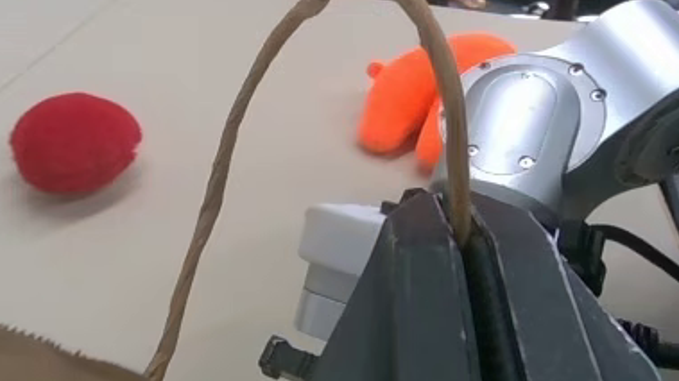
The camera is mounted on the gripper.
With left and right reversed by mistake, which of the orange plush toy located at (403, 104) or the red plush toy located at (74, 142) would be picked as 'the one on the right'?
The red plush toy.
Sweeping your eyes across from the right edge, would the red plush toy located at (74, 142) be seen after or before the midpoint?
After.
